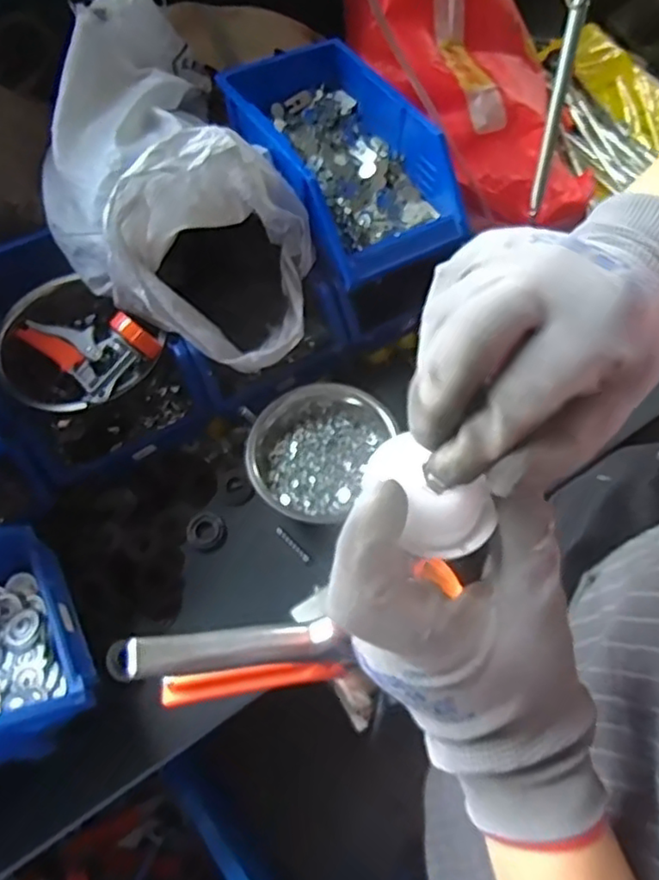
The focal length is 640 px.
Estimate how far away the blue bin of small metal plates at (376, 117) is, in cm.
88.0
